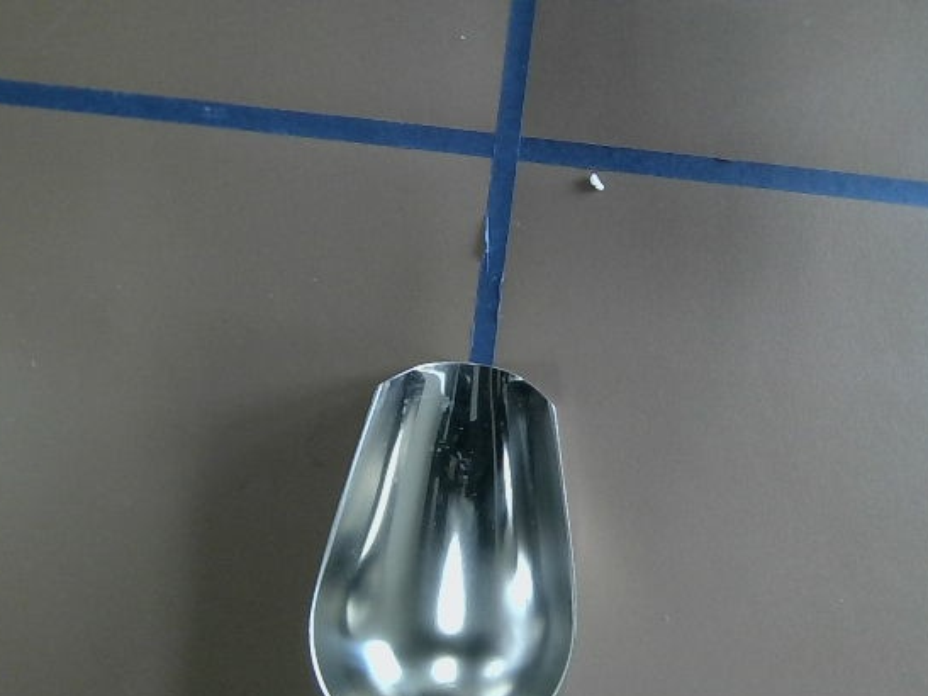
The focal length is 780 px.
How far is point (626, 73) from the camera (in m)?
0.319
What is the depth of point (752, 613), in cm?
32.7
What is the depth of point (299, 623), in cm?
32.7
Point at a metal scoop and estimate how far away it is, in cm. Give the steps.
Position in the image: (443, 606)
Endpoints: (316, 589), (572, 589)
Apparent span = 572 - 316 = 256 px
True span ≈ 9.7 cm
Distance from the camera = focal length × true span / apparent span = 780 × 9.7 / 256 = 29.6 cm
